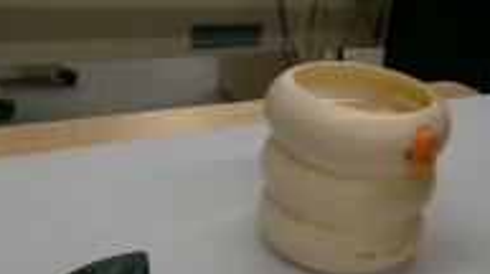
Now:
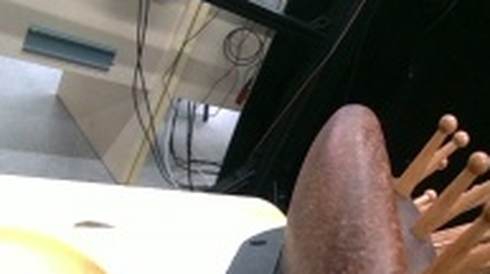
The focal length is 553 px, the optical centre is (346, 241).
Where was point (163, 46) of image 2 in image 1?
[299, 5]
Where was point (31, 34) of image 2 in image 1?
[194, 30]
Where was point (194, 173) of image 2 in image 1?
hidden
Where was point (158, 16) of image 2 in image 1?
out of view
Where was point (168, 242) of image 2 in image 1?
hidden
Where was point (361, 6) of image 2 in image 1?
out of view
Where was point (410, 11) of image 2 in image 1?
out of view
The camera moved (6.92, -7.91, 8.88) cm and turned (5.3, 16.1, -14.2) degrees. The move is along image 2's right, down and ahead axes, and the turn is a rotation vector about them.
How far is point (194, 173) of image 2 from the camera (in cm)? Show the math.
Same point in image 1: hidden, so can't triangulate
Depth ≈ 184.5 cm
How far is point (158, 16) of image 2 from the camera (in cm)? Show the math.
Same point in image 1: out of view, so can't triangulate
Depth ≈ 141.2 cm
